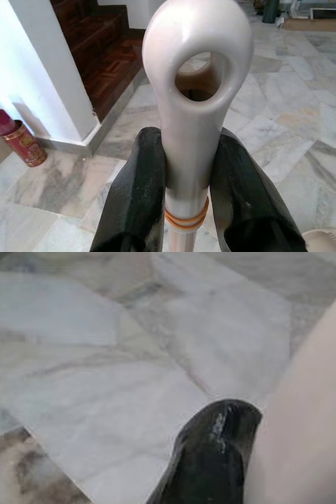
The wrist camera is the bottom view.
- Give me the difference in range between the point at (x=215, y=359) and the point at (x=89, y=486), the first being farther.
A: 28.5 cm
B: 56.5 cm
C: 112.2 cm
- A: 28.5 cm
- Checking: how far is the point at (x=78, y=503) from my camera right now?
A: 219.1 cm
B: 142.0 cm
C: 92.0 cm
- C: 92.0 cm
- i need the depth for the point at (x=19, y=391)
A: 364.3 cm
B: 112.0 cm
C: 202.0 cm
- B: 112.0 cm
